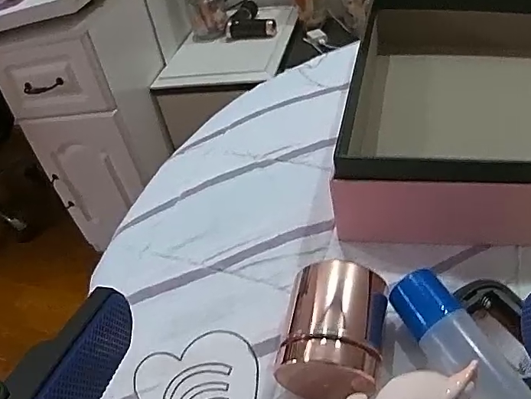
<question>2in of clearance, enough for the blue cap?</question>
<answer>yes</answer>
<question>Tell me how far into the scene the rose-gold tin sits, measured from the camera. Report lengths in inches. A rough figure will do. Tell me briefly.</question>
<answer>7in.</answer>
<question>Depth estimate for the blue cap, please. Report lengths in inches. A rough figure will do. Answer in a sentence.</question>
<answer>The blue cap sits about 8in away.</answer>
